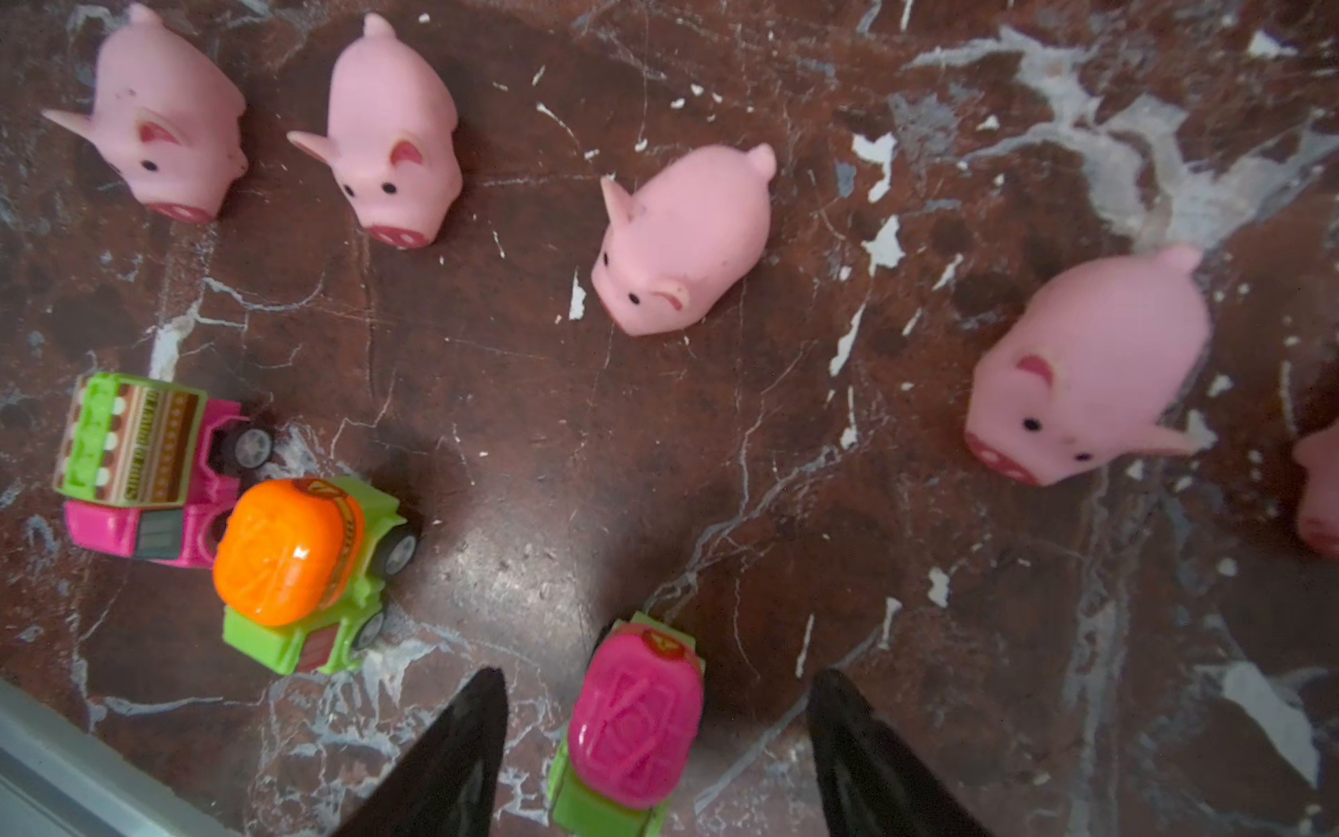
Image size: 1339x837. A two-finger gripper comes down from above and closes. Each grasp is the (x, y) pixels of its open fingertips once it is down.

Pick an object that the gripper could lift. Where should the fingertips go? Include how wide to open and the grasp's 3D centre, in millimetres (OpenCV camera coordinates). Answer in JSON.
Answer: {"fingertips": [[302, 715], [407, 418]], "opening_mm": 84, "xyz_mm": [-83, 38, 132]}

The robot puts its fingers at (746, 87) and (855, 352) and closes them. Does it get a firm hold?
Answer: No

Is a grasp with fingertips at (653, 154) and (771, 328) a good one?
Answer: Yes

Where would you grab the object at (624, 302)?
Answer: [[640, 168], [740, 349]]

